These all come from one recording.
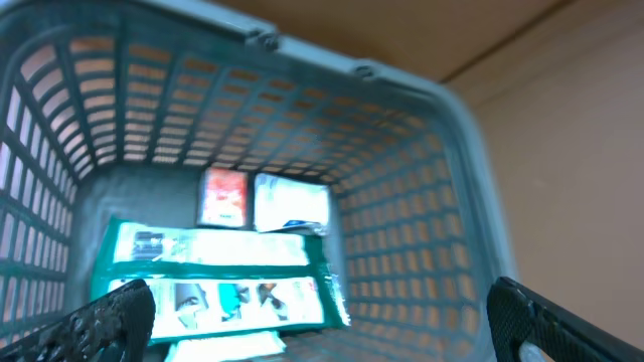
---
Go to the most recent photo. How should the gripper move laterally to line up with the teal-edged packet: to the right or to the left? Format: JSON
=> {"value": "left"}
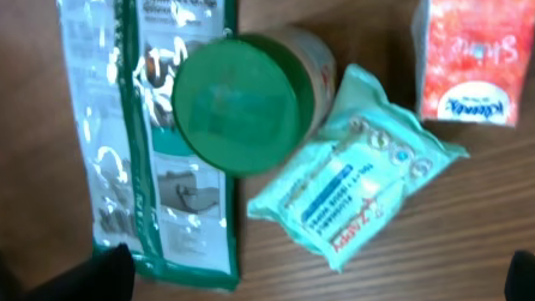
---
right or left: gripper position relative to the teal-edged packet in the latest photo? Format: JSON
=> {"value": "left"}
